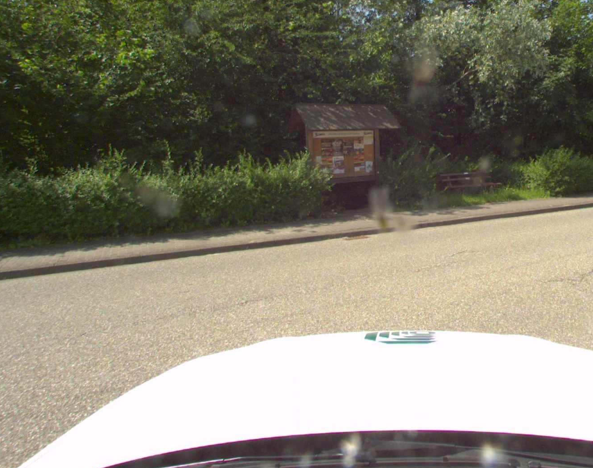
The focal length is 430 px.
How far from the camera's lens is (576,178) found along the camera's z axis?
1203cm

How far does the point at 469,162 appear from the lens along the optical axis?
1599 centimetres

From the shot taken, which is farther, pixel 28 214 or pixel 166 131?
pixel 166 131

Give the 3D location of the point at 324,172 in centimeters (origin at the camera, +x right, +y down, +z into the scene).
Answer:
(68, -142, 1015)

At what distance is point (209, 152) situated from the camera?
34.4ft

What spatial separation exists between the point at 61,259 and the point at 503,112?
14397mm

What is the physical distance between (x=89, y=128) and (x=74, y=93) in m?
0.83

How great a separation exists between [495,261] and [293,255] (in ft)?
9.85

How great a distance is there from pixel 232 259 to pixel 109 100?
4.85m

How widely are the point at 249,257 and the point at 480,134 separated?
11.6m

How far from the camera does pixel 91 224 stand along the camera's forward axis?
8.26 meters

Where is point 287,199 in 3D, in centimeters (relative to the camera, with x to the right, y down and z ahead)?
(-14, -71, 930)

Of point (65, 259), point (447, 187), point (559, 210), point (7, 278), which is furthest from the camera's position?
point (447, 187)

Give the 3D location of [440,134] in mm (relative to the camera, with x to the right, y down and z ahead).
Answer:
(5367, -3620, 15261)

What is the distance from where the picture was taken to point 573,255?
556 cm

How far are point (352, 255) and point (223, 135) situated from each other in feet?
21.6

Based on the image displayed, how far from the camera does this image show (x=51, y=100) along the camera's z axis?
31.0 feet

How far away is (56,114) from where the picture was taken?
9547 mm

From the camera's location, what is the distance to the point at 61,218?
815cm

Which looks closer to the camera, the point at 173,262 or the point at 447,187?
the point at 173,262

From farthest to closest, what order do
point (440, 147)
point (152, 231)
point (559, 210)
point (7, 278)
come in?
point (440, 147), point (559, 210), point (152, 231), point (7, 278)

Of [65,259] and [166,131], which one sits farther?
[166,131]

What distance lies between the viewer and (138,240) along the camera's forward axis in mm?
8347
